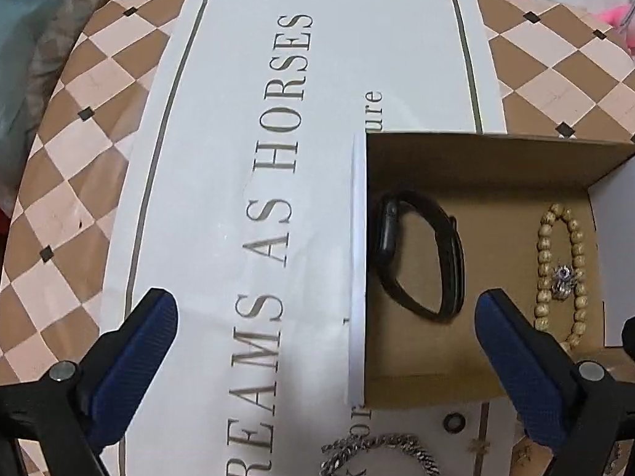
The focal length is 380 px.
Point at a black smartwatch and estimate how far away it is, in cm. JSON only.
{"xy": [384, 222], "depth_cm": 19.2}
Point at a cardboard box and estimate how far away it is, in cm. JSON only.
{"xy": [497, 183], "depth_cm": 21.4}
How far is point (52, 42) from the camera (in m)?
0.330
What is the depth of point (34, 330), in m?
0.203
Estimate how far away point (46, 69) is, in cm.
32.7
